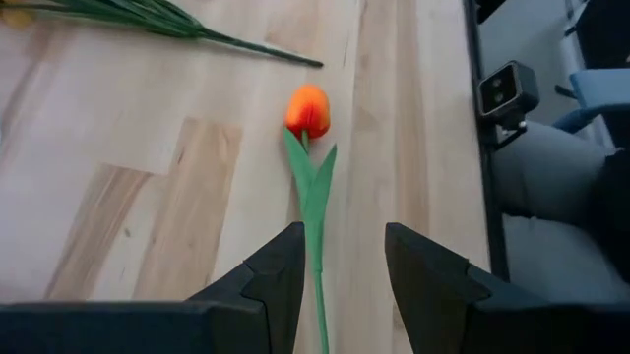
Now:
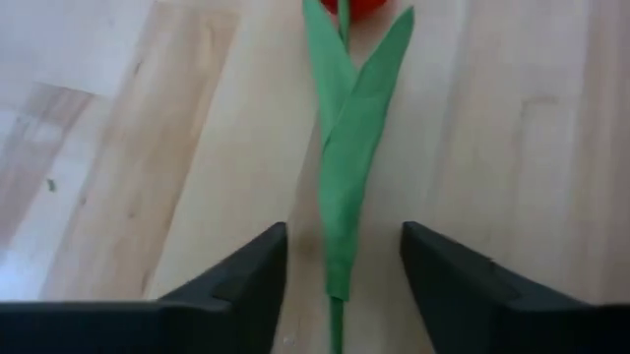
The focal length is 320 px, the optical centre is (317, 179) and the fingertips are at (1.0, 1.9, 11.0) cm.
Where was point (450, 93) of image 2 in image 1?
[349, 169]
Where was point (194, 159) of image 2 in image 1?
[226, 212]
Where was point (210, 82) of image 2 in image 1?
[229, 169]
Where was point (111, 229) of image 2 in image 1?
[177, 255]
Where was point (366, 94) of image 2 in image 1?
[320, 180]
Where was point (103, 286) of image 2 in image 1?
[177, 289]
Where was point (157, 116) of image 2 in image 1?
[199, 188]
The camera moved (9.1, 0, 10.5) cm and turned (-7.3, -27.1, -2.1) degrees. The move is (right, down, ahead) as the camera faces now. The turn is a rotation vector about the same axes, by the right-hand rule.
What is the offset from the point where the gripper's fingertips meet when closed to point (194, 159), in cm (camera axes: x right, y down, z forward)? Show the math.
In image 1: (226, 212)
Lens distortion: small
With the camera's turn undone = (226, 212) rotated by (7.3, 27.1, 2.1) degrees = (380, 170)
Parallax in x = 380 - 194 = 186 px
Pixels from centre = 380 - 317 = 63 px
Depth = (focal length * move right - pixels from centre * move ahead) / parallax = (320 * 9.1 - 63 * 10.5) / 186 = (2912 - 661.5) / 186 = 2250.5 / 186 = 12.1 cm
Right of the camera = (x - centre x) * depth / focal length = (194 - 317) * 12.1 / 320 = -4.7 cm
Down from the camera = (y - centre y) * depth / focal length = (159 - 179) * 12.1 / 320 = -0.8 cm
Offset = (right, down, depth) - fingertips = (-4.7, -0.8, 12.1) - (1.0, 1.9, 11.0) = (-5.7, -2.7, 1.1) cm
Between the fingers? no
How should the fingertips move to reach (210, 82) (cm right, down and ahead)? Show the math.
In image 1: (229, 169)
Lens distortion: small
With the camera's turn undone = (229, 169) rotated by (7.3, 27.1, 2.1) degrees = (385, 127)
Parallax in x = 385 - 210 = 175 px
Pixels from centre = 385 - 317 = 68 px
Depth = (focal length * move right - pixels from centre * move ahead) / parallax = (320 * 9.1 - 68 * 10.5) / 175 = (2912 - 714) / 175 = 2198 / 175 = 12.6 cm
Right of the camera = (x - centre x) * depth / focal length = (210 - 317) * 12.6 / 320 = -4.2 cm
Down from the camera = (y - centre y) * depth / focal length = (82 - 179) * 12.6 / 320 = -3.8 cm
Offset = (right, down, depth) - fingertips = (-4.2, -3.8, 12.6) - (1.0, 1.9, 11.0) = (-5.2, -5.7, 1.6) cm
Between the fingers? no
